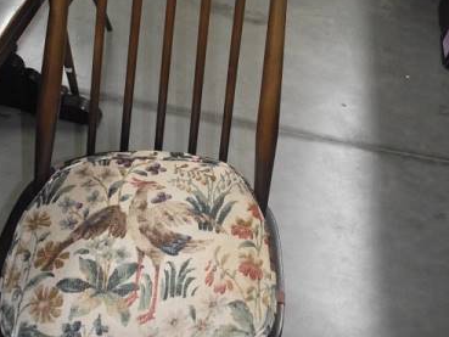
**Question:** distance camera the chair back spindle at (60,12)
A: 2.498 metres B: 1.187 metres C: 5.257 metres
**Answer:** B

